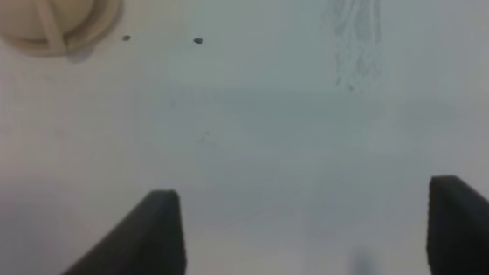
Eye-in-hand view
Q: How far in front of the end effector tip, along its axis, is the handle near x=55, y=37?
1: 674 millimeters 2: 329 millimeters 3: 471 millimeters 4: 230 millimeters
A: 2
Q: The handle near x=55, y=37 sideways from the fingers: how far?
1: right 192 millimeters 2: left 192 millimeters
A: 2
